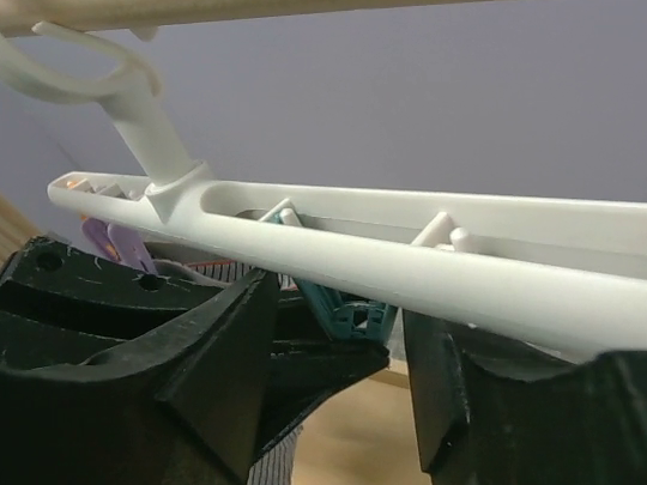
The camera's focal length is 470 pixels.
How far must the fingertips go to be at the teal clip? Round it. 0.02 metres
